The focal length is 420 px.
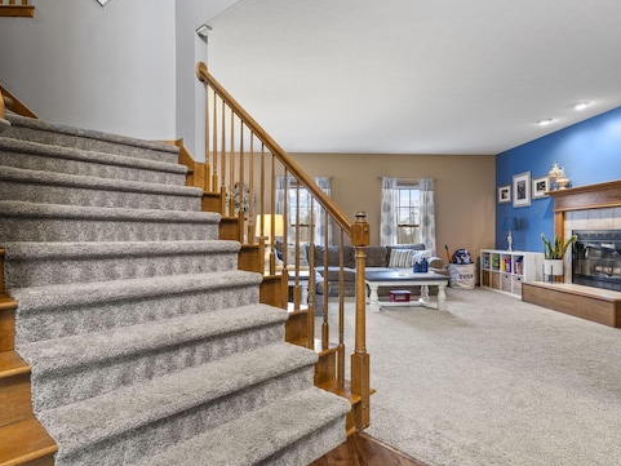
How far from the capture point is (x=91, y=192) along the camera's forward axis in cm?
235

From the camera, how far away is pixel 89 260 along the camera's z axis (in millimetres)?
1924

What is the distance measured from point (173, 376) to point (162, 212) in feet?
3.41

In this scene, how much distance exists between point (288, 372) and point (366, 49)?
2.91 m

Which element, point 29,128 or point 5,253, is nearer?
point 5,253

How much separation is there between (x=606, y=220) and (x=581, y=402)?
3.88m

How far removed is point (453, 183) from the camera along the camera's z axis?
8.56 m

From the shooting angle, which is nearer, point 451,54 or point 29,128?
point 29,128

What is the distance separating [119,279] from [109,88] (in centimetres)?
230

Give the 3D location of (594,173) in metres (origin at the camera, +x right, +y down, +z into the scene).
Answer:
(3.89, -0.81, 5.83)

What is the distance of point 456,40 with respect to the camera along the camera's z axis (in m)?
3.54

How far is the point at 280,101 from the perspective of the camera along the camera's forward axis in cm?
517

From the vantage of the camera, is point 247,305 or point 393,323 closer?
point 247,305

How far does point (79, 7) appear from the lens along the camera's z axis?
355cm

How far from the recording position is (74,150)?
2.53 meters

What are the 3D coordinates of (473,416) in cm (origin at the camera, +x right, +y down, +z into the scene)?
(93, 104, 239)

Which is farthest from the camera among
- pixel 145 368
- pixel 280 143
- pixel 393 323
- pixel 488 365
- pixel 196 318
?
pixel 280 143

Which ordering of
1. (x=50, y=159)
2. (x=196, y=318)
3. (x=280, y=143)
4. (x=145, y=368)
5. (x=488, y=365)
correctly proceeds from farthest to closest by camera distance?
(x=280, y=143), (x=488, y=365), (x=50, y=159), (x=196, y=318), (x=145, y=368)

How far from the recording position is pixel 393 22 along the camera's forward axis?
10.7 feet

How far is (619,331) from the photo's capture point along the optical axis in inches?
175

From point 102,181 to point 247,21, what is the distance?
5.65 feet

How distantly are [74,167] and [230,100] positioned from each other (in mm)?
1096

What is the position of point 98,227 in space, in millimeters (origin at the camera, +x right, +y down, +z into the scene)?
(-1085, -25, 2156)
